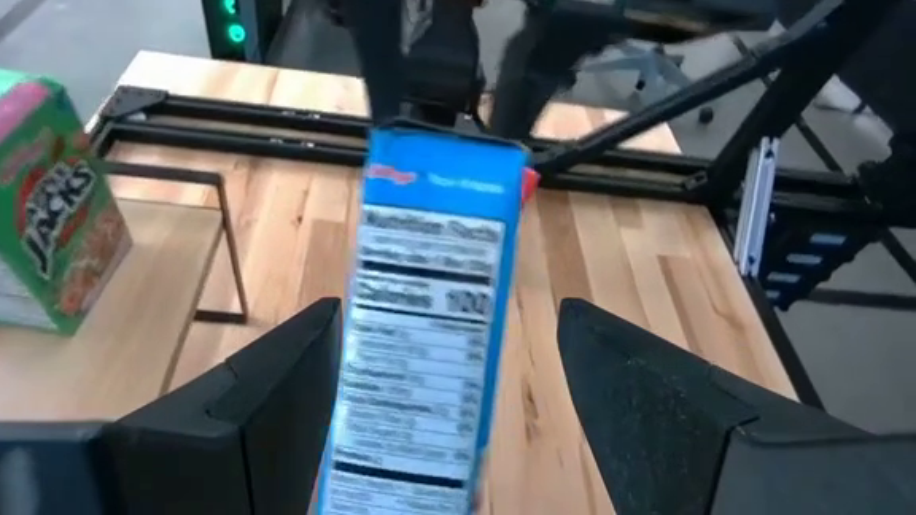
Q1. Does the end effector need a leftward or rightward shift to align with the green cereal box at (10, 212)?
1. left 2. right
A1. 1

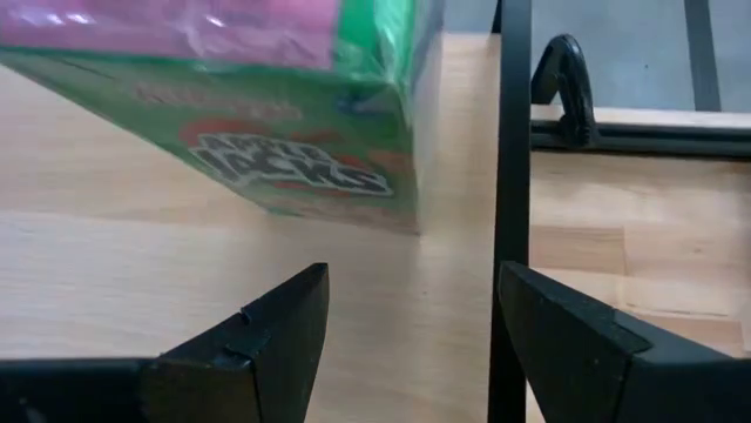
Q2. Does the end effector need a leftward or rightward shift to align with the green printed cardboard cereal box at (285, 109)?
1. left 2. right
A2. 1

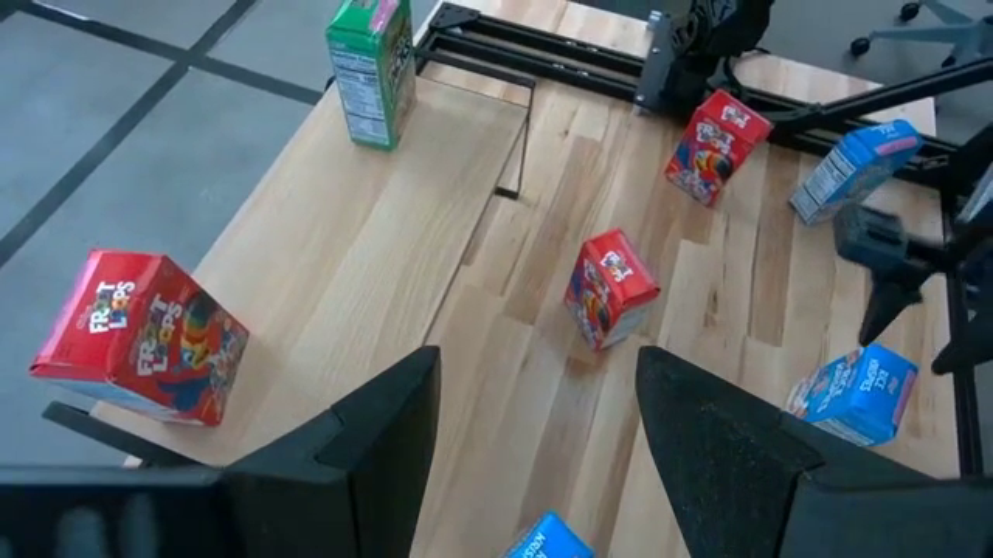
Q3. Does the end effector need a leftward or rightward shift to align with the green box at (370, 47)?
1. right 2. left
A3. 2

